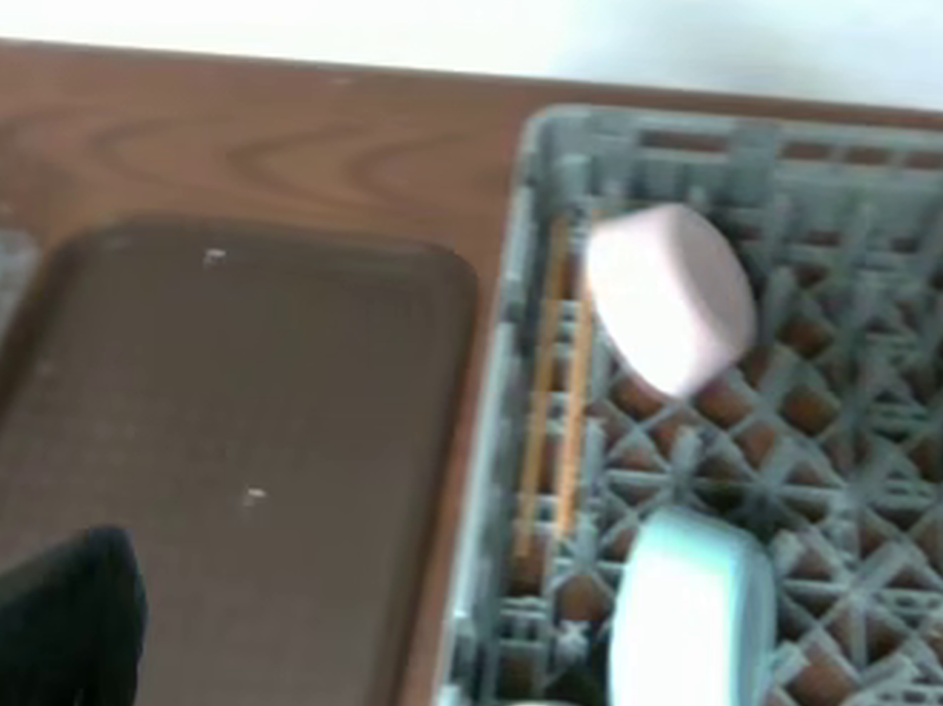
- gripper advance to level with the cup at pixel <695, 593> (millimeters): 246
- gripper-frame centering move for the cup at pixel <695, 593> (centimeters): right: 5, then down: 24
